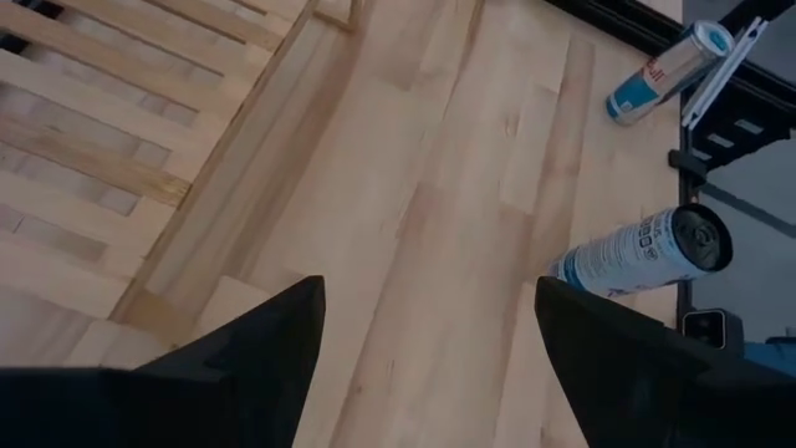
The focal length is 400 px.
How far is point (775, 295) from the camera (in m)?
1.766
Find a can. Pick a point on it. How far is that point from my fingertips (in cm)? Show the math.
Where the fingertips would meet: pixel (437, 298), depth ≈ 11.0 cm
Can: pixel (664, 250), depth ≈ 29.7 cm
Forward = object depth − fingertip depth = 29.7 − 11.0 = 18.7 cm
Right of the fingertips ≈ 18.7 cm
Down from the fingertips ≈ -0.2 cm
Straight-line distance = √(forward² + right² + down²) = √(18.7² + 18.7² + (-0.2)²) = 26.4 cm
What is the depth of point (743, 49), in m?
0.555
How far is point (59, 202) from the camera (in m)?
0.178
